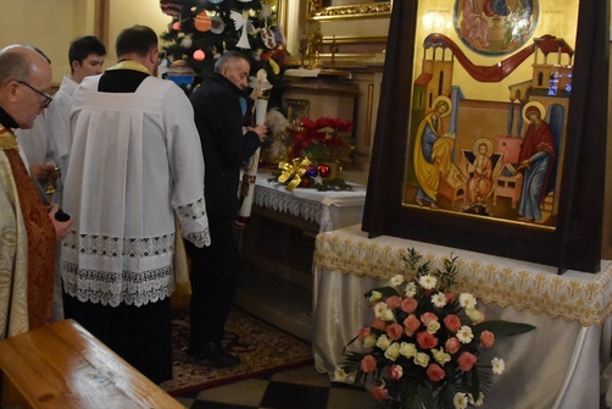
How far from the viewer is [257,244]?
6.06 metres

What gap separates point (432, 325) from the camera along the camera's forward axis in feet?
11.4

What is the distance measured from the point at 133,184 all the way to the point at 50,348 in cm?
152

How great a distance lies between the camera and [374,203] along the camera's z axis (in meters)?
3.99

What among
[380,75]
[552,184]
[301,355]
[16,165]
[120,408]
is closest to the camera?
[120,408]

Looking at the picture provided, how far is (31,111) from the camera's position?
8.08 ft

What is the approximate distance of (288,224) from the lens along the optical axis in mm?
5590

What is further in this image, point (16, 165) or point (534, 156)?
point (534, 156)

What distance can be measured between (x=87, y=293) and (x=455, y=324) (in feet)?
5.69

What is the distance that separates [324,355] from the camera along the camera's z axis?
429 centimetres

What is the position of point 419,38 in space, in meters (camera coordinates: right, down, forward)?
(0.56, -0.81, 3.82)

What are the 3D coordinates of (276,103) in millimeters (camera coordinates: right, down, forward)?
(-251, -848, 6494)

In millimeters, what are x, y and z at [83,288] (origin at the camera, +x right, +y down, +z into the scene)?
(-1073, 406, 3724)

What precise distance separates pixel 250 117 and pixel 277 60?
839 mm

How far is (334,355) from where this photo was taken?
4.24m

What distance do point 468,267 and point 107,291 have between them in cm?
171

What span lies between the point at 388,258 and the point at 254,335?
1473 mm

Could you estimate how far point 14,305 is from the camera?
7.66 feet

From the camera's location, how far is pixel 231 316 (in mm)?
5454

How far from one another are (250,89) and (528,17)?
257 cm

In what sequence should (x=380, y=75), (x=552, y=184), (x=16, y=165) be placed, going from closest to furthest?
(x=16, y=165)
(x=552, y=184)
(x=380, y=75)

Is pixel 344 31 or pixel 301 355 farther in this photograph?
pixel 344 31

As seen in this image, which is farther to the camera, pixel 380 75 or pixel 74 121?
pixel 380 75
